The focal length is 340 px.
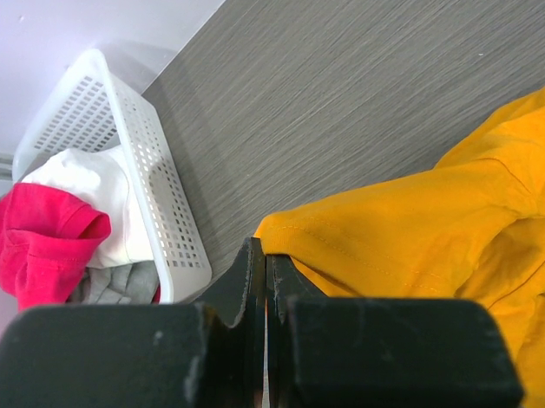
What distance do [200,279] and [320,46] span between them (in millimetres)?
283

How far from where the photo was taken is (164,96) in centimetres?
49.2

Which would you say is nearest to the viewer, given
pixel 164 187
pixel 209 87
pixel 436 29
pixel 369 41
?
pixel 436 29

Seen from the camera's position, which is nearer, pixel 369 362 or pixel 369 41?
pixel 369 362

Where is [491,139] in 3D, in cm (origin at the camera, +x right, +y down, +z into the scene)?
(15.9, -4.7, 24.4)

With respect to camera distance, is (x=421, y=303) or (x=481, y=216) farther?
(x=481, y=216)

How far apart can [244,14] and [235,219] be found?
0.832ft

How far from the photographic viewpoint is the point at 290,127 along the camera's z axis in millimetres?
369

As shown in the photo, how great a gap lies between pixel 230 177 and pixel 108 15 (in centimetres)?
23.9

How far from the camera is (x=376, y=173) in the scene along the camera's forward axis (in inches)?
12.30

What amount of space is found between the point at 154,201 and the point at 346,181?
0.201 meters

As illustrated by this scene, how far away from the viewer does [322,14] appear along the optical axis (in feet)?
1.169

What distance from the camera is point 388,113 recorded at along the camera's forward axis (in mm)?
310

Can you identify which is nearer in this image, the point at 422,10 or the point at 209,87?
the point at 422,10

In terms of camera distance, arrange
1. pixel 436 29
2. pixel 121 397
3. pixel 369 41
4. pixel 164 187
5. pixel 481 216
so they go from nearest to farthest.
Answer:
pixel 121 397, pixel 481 216, pixel 436 29, pixel 369 41, pixel 164 187

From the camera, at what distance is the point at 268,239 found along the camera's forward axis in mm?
144

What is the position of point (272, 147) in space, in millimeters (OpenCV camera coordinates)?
(0, -63, 379)

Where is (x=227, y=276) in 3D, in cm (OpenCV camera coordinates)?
(-1.3, 2.1, 9.9)

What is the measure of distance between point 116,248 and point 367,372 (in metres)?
0.383

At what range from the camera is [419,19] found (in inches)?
11.85

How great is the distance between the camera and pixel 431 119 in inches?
11.39

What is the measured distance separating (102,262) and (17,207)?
116 millimetres

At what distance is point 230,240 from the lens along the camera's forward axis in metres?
0.403
